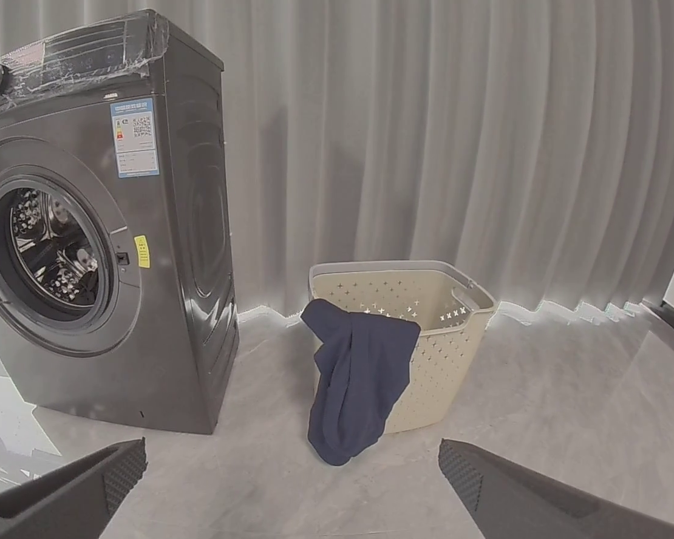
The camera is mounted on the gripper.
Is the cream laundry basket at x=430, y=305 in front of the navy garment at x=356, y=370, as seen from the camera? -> No.
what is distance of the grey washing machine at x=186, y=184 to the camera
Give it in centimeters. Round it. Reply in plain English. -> That's 48 centimeters.
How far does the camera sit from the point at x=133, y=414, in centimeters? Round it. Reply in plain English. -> It's roughly 60 centimeters from the lens.
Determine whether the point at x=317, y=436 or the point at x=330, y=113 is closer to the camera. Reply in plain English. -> That's the point at x=317, y=436.
